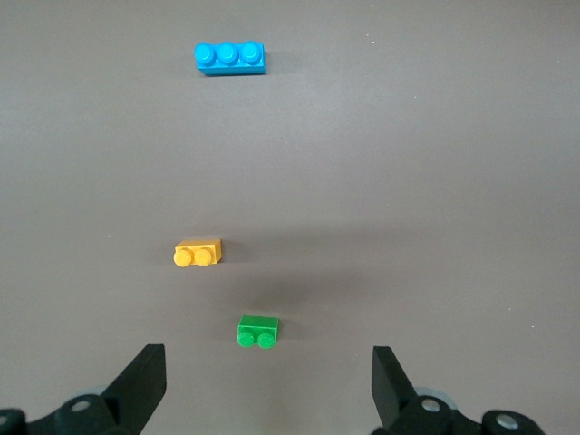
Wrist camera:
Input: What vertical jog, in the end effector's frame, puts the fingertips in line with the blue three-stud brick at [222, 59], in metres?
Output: 0.258 metres up
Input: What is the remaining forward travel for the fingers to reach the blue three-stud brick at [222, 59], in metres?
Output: About 0.344 metres
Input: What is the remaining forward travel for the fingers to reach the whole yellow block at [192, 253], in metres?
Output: About 0.367 metres
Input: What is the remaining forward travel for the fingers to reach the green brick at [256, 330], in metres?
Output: About 0.387 metres
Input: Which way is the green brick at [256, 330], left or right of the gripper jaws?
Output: Left
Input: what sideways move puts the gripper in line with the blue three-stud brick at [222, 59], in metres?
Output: 0.088 metres left
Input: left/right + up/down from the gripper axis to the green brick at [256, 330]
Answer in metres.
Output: 0.048 metres left, 0.147 metres down
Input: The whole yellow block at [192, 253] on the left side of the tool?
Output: Yes
